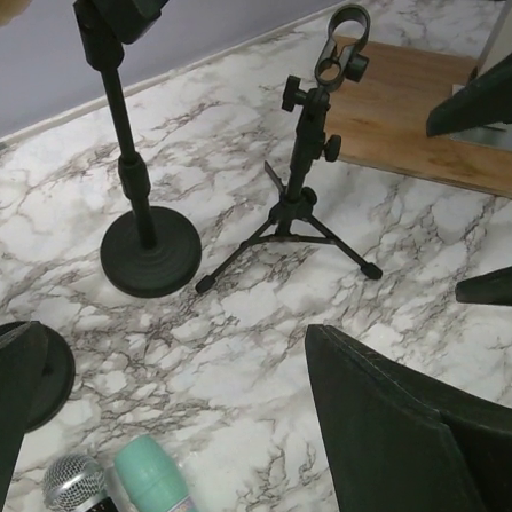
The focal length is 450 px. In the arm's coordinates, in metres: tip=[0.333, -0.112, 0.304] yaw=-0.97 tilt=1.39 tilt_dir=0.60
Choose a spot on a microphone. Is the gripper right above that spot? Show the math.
Microphone: at (152, 480)
Spot straight below the gripper: (197, 461)
Offset right in the picture ~ -0.034 m
Offset up in the picture ~ -0.019 m
Picture right, in the arm's axes = (cos(yaw), sin(yaw)) = (cos(-0.97), sin(-0.97)) = (0.565, -0.825)
Picture up, in the arm's axes = (-sin(yaw), cos(yaw)) = (0.825, 0.565)
Move = offset right * picture right + offset up * picture up = -0.034 * (0.565, -0.825) + (-0.019) * (0.825, 0.565) = (-0.035, 0.017) m
New position = tip + move = (0.333, -0.112) + (-0.035, 0.017) = (0.298, -0.095) m
Distance to move = sqrt((-0.035)**2 + 0.017**2) = 0.039 m
Lined up (within 0.02 m)? 0.039 >= 0.02, so no
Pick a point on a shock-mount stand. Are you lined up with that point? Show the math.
Shock-mount stand: at (298, 199)
Spot straight below the gripper: (197, 461)
Offset right in the picture ~ 0.099 m
Offset up in the picture ~ 0.221 m
Picture right, in the arm's axes = (cos(yaw), sin(yaw)) = (cos(-0.97), sin(-0.97)) = (0.565, -0.825)
Picture up, in the arm's axes = (-sin(yaw), cos(yaw)) = (0.825, 0.565)
Move = offset right * picture right + offset up * picture up = 0.099 * (0.565, -0.825) + 0.221 * (0.825, 0.565) = (0.238, 0.043) m
New position = tip + move = (0.333, -0.112) + (0.238, 0.043) = (0.571, -0.069) m
Distance to move = sqrt(0.238**2 + 0.043**2) = 0.242 m
Lined up (within 0.02 m)? 0.242 >= 0.02, so no
